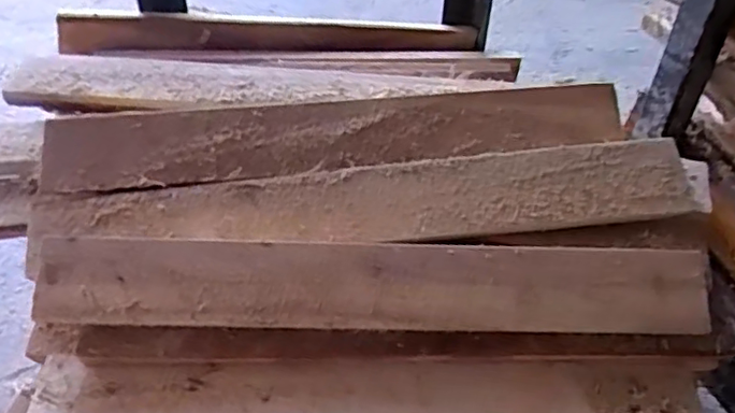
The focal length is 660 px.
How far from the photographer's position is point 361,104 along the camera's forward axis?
1.786 ft

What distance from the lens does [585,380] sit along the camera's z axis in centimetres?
49.9

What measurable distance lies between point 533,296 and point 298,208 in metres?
0.19

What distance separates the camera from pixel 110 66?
23.10 inches

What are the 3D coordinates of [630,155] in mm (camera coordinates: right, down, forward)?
(210, -41, 525)

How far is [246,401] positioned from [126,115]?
0.25 meters

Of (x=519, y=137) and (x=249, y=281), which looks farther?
(x=519, y=137)

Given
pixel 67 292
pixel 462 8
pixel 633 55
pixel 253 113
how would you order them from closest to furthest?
pixel 67 292 < pixel 253 113 < pixel 462 8 < pixel 633 55

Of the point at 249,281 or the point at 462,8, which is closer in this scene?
the point at 249,281

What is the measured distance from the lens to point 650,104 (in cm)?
63.9

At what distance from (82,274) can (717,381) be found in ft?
1.99

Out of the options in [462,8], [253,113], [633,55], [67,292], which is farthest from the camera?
[633,55]

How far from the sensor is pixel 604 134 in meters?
0.53

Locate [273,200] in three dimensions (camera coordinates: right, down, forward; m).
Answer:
(-0.074, -0.005, 0.516)

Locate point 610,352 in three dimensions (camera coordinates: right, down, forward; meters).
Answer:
(0.187, 0.112, 0.503)

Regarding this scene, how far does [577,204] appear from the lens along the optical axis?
1.678ft

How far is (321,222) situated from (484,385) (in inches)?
6.80

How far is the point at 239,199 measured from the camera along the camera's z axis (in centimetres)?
51.8

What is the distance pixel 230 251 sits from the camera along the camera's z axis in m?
0.48

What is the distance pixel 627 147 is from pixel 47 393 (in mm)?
479

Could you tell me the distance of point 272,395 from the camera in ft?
1.57

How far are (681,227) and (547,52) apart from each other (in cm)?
103.7

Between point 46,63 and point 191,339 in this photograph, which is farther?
point 46,63
